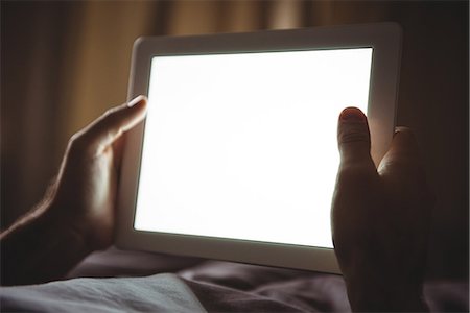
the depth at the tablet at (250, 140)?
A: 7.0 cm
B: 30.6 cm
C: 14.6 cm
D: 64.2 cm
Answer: D: 64.2 cm
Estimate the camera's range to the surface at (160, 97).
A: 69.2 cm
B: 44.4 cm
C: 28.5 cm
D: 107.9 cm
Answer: A: 69.2 cm
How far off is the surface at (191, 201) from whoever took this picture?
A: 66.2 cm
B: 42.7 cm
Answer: A: 66.2 cm
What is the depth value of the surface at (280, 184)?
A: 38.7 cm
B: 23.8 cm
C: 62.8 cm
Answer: C: 62.8 cm
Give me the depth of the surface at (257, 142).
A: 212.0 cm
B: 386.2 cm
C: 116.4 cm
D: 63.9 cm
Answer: D: 63.9 cm
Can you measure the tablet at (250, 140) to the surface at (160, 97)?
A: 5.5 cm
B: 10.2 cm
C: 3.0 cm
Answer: B: 10.2 cm
